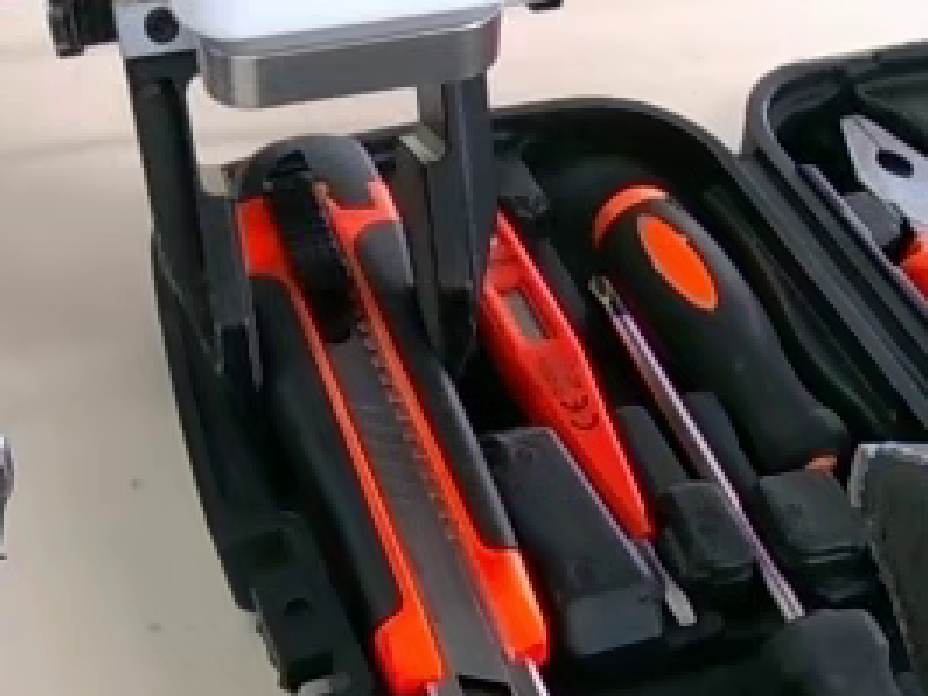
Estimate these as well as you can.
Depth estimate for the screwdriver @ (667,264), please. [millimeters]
Close to 294 millimeters.
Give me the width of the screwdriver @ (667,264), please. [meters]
Approximately 0.022 meters.
